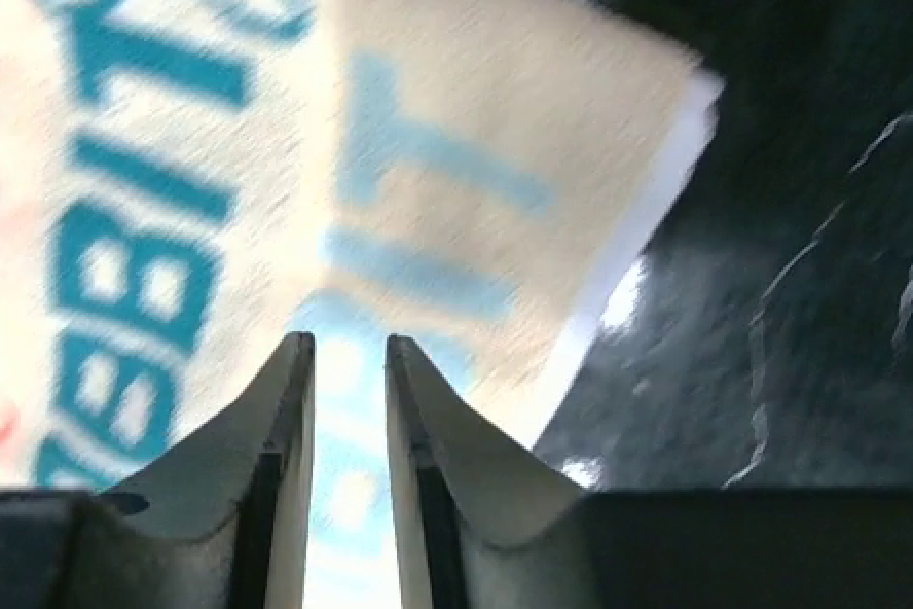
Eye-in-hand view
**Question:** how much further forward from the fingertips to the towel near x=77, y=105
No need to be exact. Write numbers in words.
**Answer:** two inches

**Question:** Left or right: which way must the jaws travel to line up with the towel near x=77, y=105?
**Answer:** left

